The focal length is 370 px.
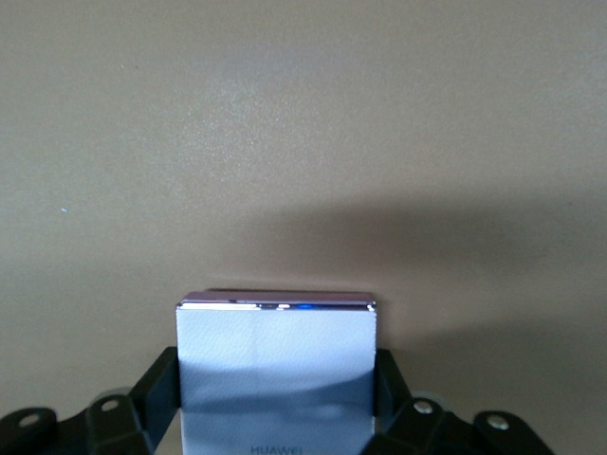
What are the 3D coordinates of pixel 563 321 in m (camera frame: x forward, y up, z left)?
(0.137, -0.035, -0.097)

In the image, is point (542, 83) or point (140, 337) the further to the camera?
point (140, 337)

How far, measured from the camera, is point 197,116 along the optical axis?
14.5 centimetres

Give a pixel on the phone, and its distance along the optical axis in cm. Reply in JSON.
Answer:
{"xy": [276, 365], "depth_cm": 13.3}

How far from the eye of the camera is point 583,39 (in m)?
0.127

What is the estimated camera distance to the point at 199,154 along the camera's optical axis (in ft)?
0.480

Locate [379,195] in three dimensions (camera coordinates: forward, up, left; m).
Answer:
(0.140, 0.013, -0.028)

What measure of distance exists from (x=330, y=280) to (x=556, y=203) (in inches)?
3.47

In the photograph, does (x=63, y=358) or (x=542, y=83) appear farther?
(x=63, y=358)

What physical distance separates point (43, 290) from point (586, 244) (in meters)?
0.222

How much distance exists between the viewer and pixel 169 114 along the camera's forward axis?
0.479ft

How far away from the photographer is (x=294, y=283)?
147 mm

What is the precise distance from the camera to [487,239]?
137mm

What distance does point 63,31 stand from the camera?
148 mm

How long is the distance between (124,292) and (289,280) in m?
0.072

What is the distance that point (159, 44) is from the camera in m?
0.144

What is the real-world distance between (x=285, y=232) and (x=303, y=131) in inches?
1.58
